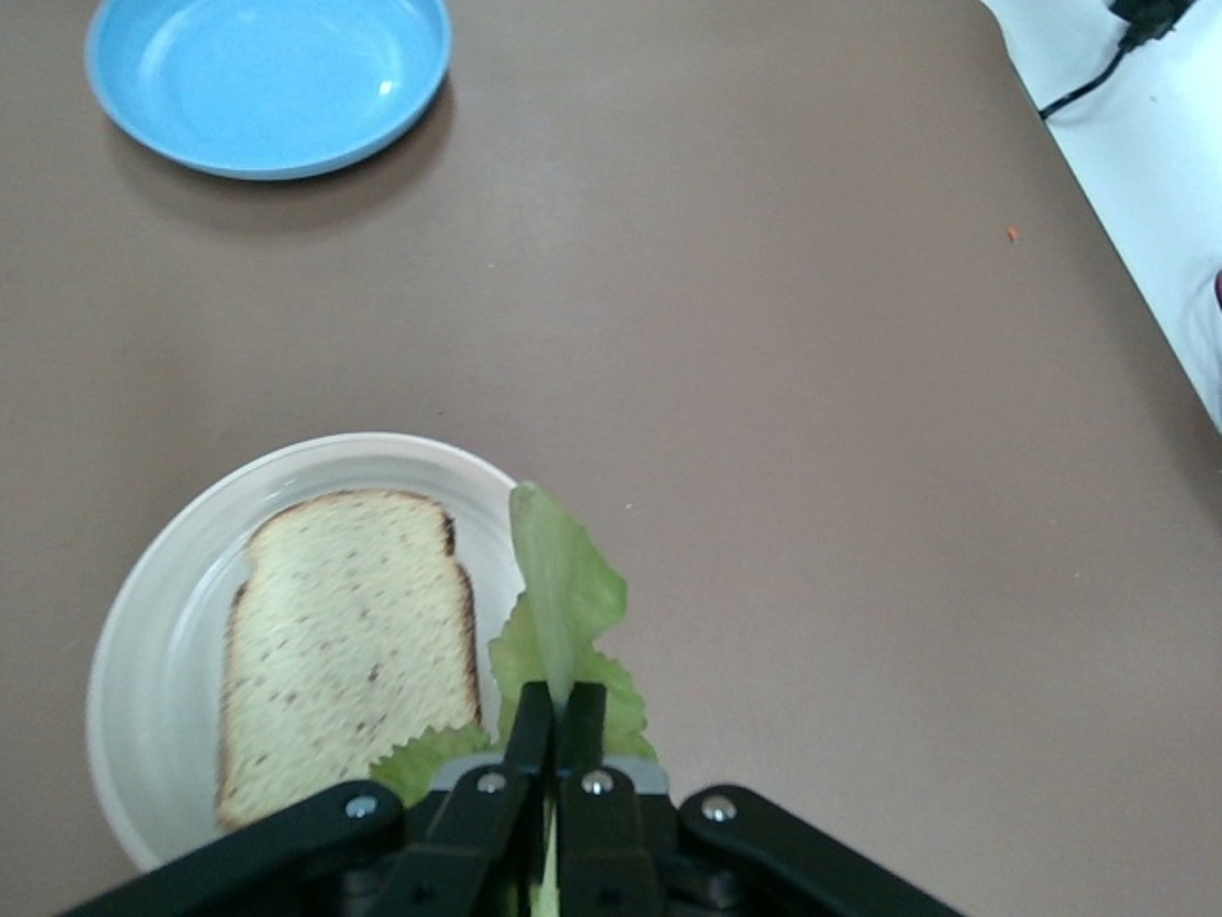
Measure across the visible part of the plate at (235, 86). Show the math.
Real size ~ 18.6 cm
Edges: (92, 89), (438, 89)
Size in the image = 438 - 92 = 346 px
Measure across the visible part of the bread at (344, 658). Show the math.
Real size ~ 10.2 cm
Edges: (226, 658), (474, 658)
Size in the image = 474 - 226 = 248 px
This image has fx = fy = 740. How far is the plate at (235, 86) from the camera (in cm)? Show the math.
Depth = focal length * real size / size in the image = 740 * 18.6 / 346 = 39.8 cm
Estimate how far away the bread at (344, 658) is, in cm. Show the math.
Depth = focal length * real size / size in the image = 740 * 10.2 / 248 = 30.4 cm
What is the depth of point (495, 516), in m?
0.335
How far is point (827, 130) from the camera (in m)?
0.462
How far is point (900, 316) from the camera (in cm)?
41.3
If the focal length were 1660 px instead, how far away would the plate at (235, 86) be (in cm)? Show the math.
Depth = focal length * real size / size in the image = 1660 * 18.6 / 346 = 89.2 cm
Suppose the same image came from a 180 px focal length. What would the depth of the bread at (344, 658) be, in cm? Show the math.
Depth = focal length * real size / size in the image = 180 * 10.2 / 248 = 7.4 cm
